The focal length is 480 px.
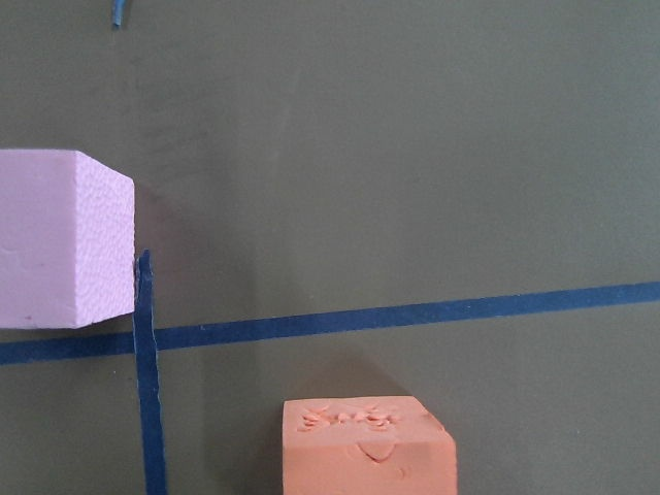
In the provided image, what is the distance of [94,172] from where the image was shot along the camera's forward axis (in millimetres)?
172

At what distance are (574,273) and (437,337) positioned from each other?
0.08 meters

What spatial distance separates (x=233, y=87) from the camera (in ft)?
0.73

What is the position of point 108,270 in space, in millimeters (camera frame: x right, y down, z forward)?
(-85, 8, 184)

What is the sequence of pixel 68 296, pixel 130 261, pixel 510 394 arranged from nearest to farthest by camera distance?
pixel 68 296
pixel 130 261
pixel 510 394

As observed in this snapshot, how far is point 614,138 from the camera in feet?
0.78

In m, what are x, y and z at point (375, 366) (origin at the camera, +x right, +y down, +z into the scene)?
(0.021, 0.054, 0.225)

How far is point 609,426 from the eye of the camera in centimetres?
23.4

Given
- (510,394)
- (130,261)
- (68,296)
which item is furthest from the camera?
(510,394)

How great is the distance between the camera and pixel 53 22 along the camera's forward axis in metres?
0.22

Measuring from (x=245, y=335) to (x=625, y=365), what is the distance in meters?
0.19

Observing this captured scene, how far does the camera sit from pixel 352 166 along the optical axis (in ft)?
0.75

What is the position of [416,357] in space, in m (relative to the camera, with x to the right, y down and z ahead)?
(0.040, 0.051, 0.227)

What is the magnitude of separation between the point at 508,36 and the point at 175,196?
0.585 feet

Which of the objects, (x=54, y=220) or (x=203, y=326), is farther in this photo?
(x=203, y=326)

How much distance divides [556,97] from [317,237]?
5.42 inches

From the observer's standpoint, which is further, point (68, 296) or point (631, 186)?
point (631, 186)

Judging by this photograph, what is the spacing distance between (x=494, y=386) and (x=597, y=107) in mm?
147

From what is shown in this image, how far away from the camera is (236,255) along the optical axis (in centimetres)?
22.1

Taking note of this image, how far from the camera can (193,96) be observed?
222mm

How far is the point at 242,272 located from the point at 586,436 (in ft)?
0.60

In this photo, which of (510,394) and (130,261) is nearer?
(130,261)

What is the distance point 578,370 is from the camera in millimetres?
234
